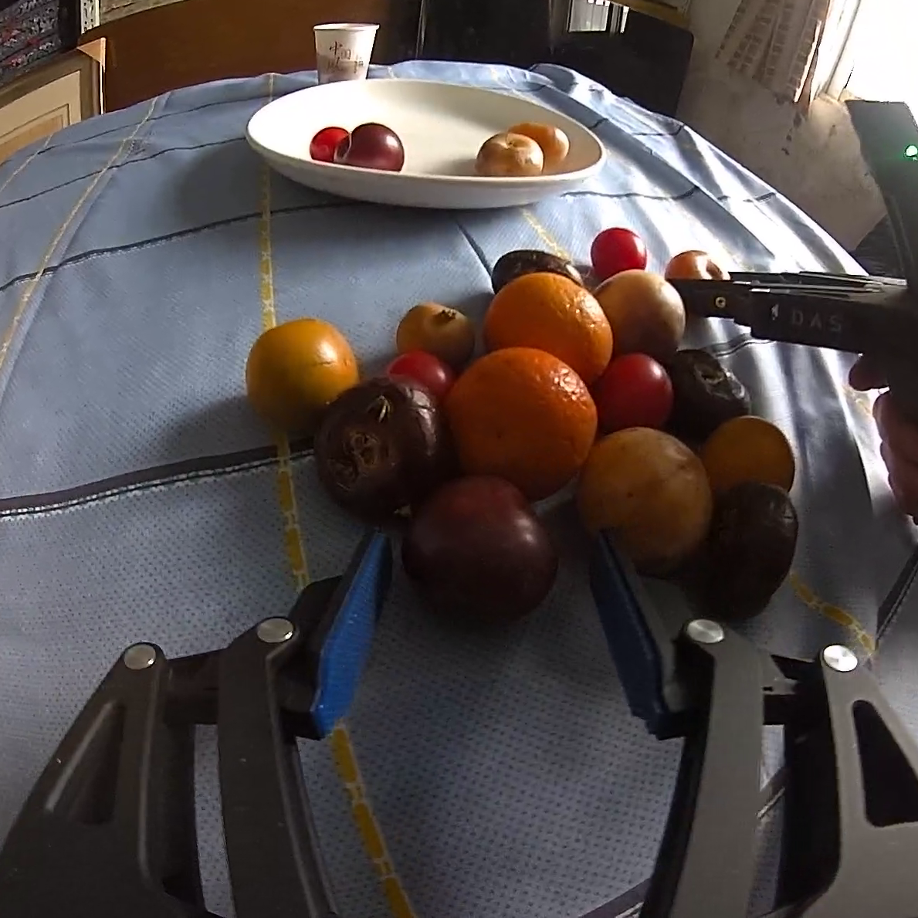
which farther the paper cup or the dark red plum = The paper cup.
the dark red plum @ (481, 548) to the paper cup @ (343, 52) dist = 52.5 cm.
the dark red plum width estimate = 3.4 cm.
